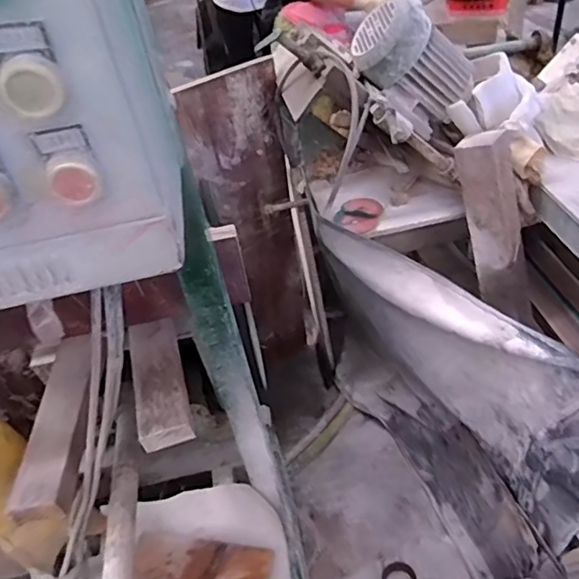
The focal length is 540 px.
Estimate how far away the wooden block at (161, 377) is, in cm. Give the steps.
Edges: (143, 323), (167, 448)
Actual size ≈ 19.1 cm
Apparent size = √((167 - 143)² + (448 - 323)²) = 127 px
Depth = focal length · actual size / apparent size = 540 · 19.1 / 127 = 81.2 cm
